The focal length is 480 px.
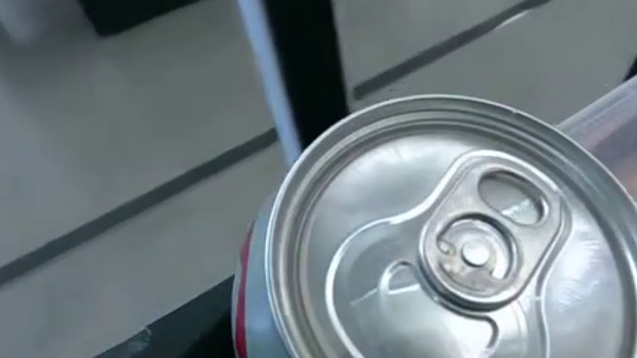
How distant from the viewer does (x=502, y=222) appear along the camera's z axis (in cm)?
7.2

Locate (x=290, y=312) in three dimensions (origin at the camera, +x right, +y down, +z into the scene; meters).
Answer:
(-0.004, 0.019, 0.067)

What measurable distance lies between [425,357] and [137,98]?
6.925 feet

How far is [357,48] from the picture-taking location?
7.075 ft

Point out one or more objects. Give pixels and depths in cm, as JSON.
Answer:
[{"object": "silver can", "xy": [462, 284], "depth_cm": 6.7}]

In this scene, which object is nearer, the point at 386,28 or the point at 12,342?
the point at 12,342

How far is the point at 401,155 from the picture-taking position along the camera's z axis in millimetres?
81

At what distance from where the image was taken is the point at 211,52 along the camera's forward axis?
2159 mm

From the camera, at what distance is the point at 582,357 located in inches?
2.57

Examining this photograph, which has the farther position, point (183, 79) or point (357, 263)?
point (183, 79)

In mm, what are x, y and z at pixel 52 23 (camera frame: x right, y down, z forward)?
(-1266, -745, 2488)

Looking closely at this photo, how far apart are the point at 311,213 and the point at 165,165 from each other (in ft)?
5.704

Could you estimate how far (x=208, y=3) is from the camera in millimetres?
2443

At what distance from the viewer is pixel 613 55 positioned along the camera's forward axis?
1.843 m

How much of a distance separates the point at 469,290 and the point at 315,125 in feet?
2.957

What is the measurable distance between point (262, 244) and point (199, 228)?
1.507 metres

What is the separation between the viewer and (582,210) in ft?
0.255

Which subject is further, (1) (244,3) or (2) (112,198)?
(2) (112,198)
